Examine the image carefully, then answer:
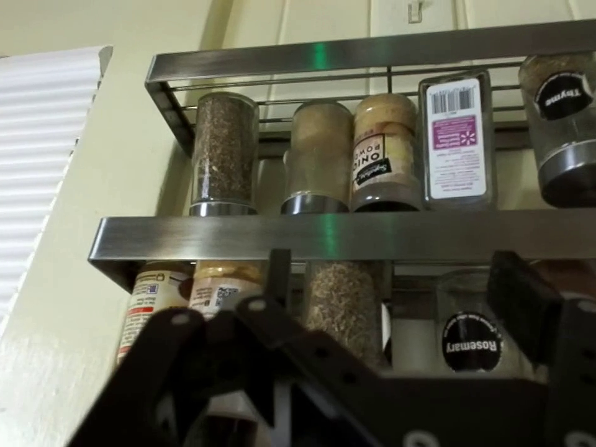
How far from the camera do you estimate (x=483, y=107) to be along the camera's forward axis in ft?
0.860

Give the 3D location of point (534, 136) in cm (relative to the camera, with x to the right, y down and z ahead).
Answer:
(13.0, -4.8, 24.9)

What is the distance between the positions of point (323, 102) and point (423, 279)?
0.441ft

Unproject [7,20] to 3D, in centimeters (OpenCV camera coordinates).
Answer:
(-42.9, -29.9, 67.9)

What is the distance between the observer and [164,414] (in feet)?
0.292

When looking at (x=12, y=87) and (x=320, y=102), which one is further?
(x=12, y=87)

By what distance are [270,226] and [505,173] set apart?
0.185 metres

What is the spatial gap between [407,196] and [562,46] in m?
0.116

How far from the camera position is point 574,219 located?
0.198 metres

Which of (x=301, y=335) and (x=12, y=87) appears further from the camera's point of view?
(x=12, y=87)

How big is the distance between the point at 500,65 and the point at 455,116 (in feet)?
0.118

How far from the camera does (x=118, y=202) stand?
0.331 metres

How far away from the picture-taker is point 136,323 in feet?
0.806

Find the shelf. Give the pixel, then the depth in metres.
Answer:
[413, 236], 0.207 metres

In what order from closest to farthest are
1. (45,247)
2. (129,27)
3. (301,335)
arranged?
(301,335)
(45,247)
(129,27)

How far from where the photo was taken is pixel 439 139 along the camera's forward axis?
0.878 ft

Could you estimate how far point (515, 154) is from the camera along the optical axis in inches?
12.57

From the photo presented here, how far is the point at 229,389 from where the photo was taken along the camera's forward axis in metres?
0.118
